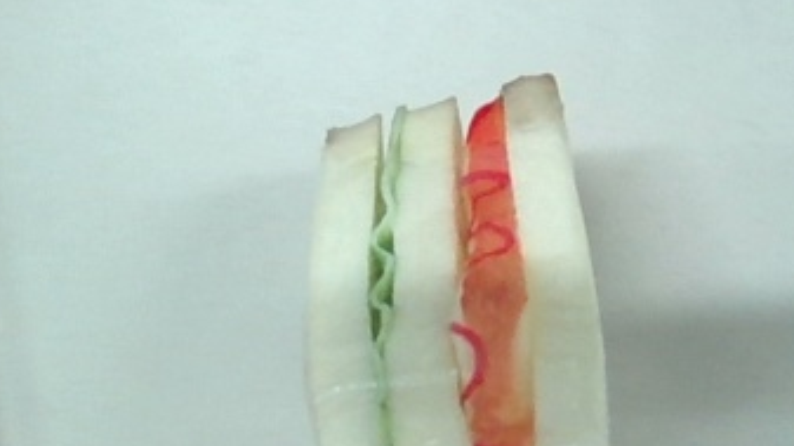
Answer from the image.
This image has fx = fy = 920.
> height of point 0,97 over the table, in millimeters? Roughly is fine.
0 mm
